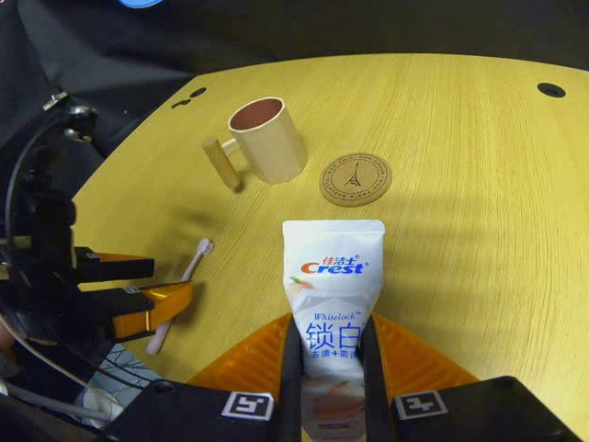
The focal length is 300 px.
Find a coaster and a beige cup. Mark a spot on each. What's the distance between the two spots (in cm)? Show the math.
Coaster: at (357, 176), depth ≈ 36.0 cm
Beige cup: at (267, 140), depth ≈ 34.7 cm
Difference across the image ≈ 12.0 cm
Depth difference = 36.0 - 34.7 = 1.3 cm
Straight-line distance = √(difference across the image² + depth difference²) = √(12.0² + 1.3²) = 12.1 cm
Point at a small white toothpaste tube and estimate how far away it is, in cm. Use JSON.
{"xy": [333, 259], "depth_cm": 14.0}
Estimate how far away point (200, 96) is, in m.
0.73
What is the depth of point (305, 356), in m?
0.11
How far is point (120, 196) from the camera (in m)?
0.52
